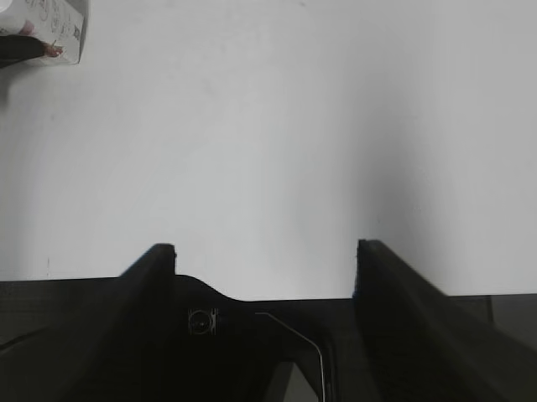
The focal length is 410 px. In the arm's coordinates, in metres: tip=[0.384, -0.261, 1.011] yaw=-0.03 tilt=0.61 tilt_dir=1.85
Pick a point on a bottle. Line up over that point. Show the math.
Bottle: at (46, 25)
Where the gripper would land: (318, 254)
Error right in the picture ≈ -0.225 m
Error up in the picture ≈ 0.199 m
Picture right, in the arm's axes = (cos(yaw), sin(yaw)) = (cos(-0.03), sin(-0.03)) = (1.000, -0.030)
Picture up, in the arm's axes = (-sin(yaw), cos(yaw)) = (0.030, 1.000)
Move = error right × picture right + error up × picture up = -0.225 × (1.000, -0.030) + 0.199 × (0.030, 1.000) = (-0.219, 0.206) m
New position = tip + move = (0.384, -0.261) + (-0.219, 0.206) = (0.165, -0.055) m
Distance to move = √((-0.219)² + 0.206²) = 0.301 m
Lined up before moving (within 0.02 m)? 0.301 ≥ 0.02, so no
